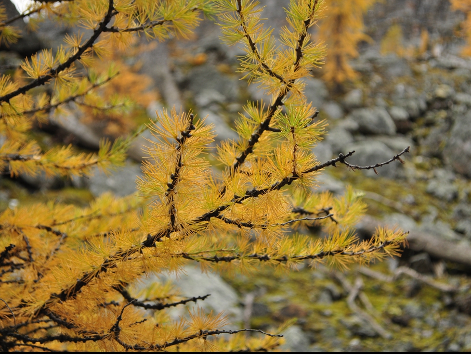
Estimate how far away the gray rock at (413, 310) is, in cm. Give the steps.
Edges: (403, 309), (424, 310)
Physical span ≈ 27.8 cm
Span in the image = √((424 − 403)² + (310 − 309)²) = 21 px
Focal length ≈ 330 px
Depth = focal length × physical span ÷ span in the image = 330 × 27.8 ÷ 21 = 436.9 cm
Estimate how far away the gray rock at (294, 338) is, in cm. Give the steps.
Edges: (279, 347), (309, 347)
Physical span ≈ 31.7 cm
Span in the image = 309 − 279 = 30 px
Depth = focal length × physical span ÷ span in the image = 330 × 31.7 ÷ 30 = 348.7 cm
